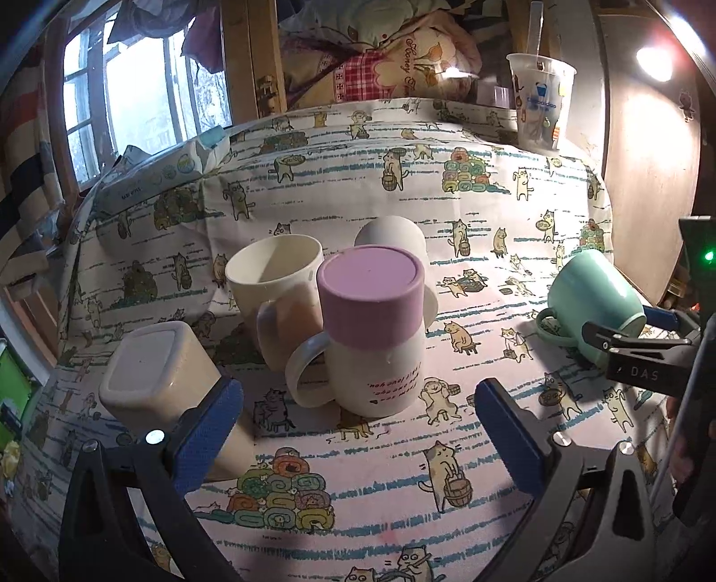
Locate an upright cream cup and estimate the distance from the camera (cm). x=273, y=287, 18.4 cm
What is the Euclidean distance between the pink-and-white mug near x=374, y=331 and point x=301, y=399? 8.5 cm
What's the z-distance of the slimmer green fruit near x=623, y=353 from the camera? no slimmer green fruit in this image
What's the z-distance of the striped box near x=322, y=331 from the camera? not in the image
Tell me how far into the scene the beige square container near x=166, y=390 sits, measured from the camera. 10.2 cm
